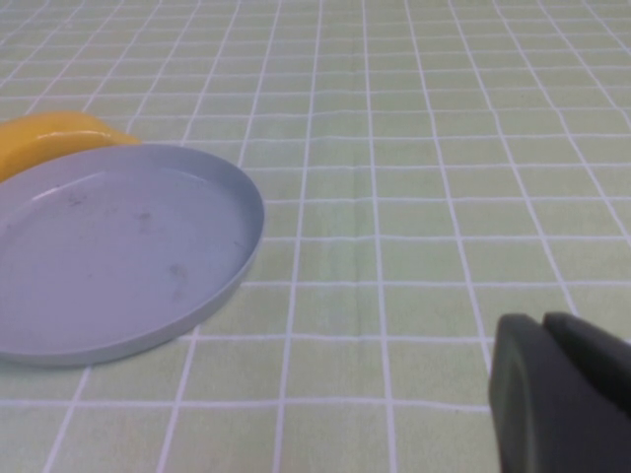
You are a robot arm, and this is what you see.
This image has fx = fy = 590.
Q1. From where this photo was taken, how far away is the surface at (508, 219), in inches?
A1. 15.0 in

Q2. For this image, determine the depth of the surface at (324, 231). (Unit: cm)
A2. 37.3 cm

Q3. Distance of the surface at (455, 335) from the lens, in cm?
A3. 30.7 cm

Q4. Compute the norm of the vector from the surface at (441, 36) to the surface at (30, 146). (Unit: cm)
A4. 42.3 cm

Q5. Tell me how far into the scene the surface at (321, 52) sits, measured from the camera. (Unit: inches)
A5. 24.0 in

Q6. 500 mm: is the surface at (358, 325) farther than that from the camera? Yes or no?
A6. no

